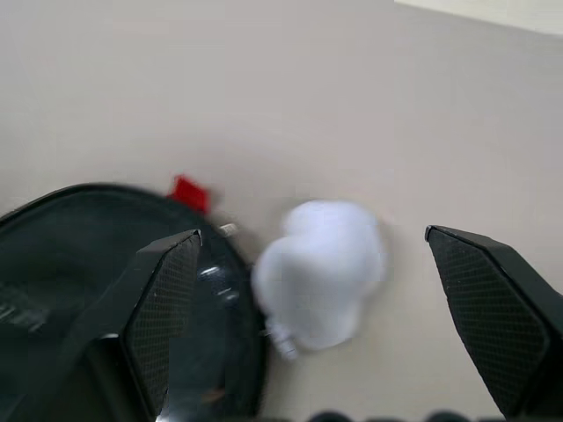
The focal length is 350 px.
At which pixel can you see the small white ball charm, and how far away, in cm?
[320, 268], 18.8 cm

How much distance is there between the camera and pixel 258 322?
6.86 inches

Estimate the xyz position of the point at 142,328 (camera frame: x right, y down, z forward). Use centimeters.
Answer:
(-2.5, 2.2, 6.5)

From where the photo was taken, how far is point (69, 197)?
209 millimetres

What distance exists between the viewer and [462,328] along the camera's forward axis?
8.5 cm

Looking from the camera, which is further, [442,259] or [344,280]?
[344,280]

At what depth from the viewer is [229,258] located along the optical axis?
186mm

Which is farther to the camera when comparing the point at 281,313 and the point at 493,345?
the point at 281,313

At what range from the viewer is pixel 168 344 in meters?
0.08

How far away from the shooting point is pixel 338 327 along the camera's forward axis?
0.574ft

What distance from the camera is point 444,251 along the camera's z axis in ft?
0.32

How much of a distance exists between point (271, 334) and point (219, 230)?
0.06 meters

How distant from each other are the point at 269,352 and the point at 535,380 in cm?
13.0

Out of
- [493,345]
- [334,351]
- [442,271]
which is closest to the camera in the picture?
[493,345]

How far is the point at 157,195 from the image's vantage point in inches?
8.27

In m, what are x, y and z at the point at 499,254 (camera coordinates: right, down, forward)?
(0.049, 0.010, 0.076)

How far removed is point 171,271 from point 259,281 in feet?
0.35

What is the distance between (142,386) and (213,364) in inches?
4.21
